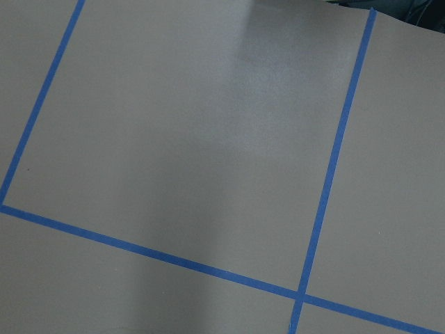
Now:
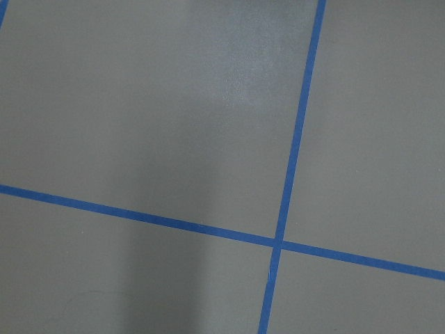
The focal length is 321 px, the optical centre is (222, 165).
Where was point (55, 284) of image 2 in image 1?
[85, 318]
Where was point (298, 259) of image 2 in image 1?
[319, 313]
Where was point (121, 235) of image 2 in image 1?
[151, 276]
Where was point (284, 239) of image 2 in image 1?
[307, 293]
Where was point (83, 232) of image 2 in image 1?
[115, 270]
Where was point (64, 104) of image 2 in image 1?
[108, 145]
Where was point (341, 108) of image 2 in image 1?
[368, 171]
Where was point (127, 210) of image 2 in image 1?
[159, 252]
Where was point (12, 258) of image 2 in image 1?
[46, 289]
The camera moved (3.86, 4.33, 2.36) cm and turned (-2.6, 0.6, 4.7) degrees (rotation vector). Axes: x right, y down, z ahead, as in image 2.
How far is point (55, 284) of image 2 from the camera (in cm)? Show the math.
Same point in image 1: (85, 318)
Lens distortion: small
Corrected for the turn = (85, 318) rotated by (2.6, -0.6, -4.7) degrees = (96, 312)
Parallax in x = 96 - 55 = 41 px
Pixels from centre = 96 - 222 = -126 px
Depth = (focal length * move right - pixels from centre * move ahead) / parallax = (321 * 3.86 - (-126) * 2.36) / 41 = (1239.06 - (-297.36)) / 41 = 1536.42 / 41 = 37.5 cm
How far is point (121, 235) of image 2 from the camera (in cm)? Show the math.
Same point in image 1: (151, 276)
Lens distortion: small
Corrected for the turn = (151, 276) rotated by (2.6, -0.6, -4.7) degrees = (157, 266)
Parallax in x = 157 - 121 = 36 px
Pixels from centre = 157 - 222 = -65 px
Depth = (focal length * move right - pixels from centre * move ahead) / parallax = (321 * 3.86 - (-65) * 2.36) / 36 = (1239.06 - (-153.4)) / 36 = 1392.46 / 36 = 38.7 cm
